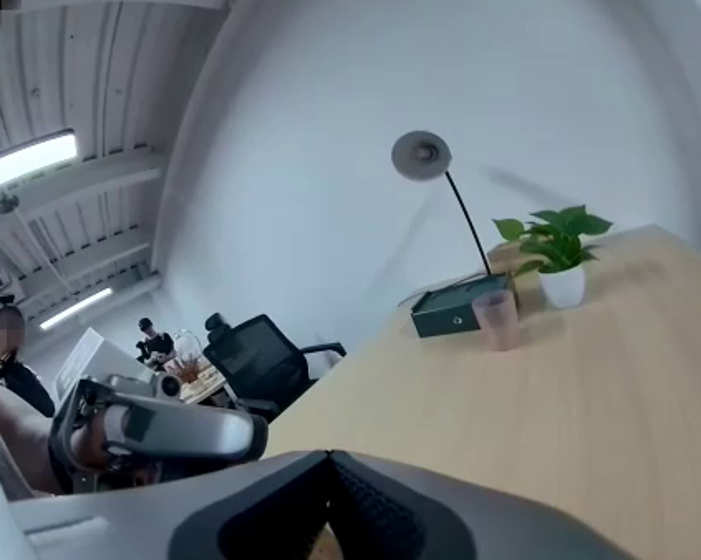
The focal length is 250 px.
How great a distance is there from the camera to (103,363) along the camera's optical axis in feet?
0.401

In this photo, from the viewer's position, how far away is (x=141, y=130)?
1718 mm

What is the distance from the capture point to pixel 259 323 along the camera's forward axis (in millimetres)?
1434

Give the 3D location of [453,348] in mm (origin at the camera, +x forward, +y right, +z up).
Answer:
(517, 228, -144)

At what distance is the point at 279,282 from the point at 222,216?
0.735m

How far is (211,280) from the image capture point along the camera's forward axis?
95.49 inches

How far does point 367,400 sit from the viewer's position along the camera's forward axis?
18.72 inches

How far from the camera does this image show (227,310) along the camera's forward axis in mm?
2478

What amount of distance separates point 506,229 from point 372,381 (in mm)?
479

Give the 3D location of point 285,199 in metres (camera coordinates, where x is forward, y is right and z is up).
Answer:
(1.452, -0.371, 0.480)

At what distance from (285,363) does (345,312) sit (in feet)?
1.549

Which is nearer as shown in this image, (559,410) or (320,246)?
(559,410)

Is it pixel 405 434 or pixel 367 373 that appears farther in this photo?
pixel 367 373

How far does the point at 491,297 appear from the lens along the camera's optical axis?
45.7 cm

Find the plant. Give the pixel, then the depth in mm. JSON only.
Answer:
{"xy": [557, 246], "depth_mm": 421}

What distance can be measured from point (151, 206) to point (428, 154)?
340.9cm

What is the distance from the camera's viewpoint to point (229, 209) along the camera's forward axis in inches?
70.41

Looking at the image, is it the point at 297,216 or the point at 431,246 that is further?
the point at 297,216
